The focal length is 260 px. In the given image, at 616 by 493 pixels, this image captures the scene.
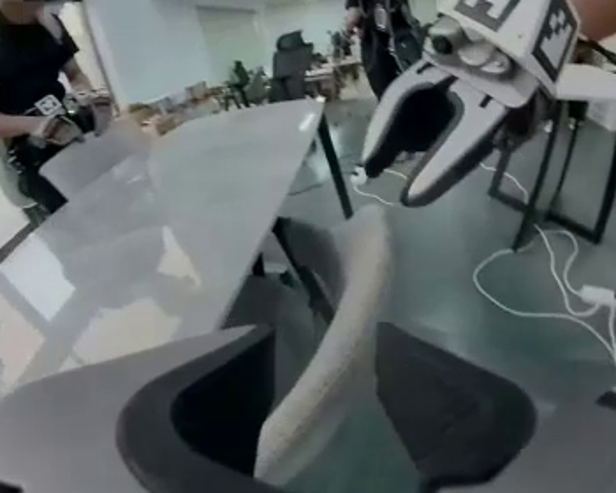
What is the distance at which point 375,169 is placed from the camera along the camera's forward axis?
22.3cm

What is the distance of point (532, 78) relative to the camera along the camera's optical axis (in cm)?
12.4

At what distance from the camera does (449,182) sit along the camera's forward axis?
0.173 metres

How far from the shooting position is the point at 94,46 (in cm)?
250.8

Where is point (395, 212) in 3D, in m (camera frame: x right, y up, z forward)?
(0.516, 0.195, 1.512)

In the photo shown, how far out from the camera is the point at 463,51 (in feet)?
0.491

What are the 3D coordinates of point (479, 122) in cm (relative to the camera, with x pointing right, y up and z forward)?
(12.1, 8.3, 15.1)

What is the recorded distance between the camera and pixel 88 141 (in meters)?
0.707

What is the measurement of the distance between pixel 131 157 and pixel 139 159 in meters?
0.091

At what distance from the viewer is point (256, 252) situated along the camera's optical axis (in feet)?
1.146

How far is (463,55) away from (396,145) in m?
0.095

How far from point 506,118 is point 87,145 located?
3.486 ft

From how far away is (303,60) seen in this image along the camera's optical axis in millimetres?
1879

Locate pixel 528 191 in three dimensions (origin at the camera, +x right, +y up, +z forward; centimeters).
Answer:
(140.3, 29.8, 135.0)

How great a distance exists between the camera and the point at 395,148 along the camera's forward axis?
21.8 cm
